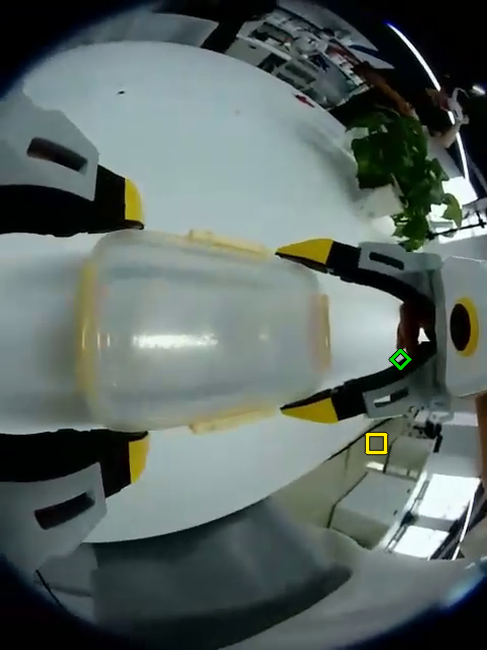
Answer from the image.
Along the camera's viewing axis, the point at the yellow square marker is 222cm out.
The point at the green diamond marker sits 49cm from the camera.
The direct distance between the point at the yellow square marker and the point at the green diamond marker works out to 266cm.
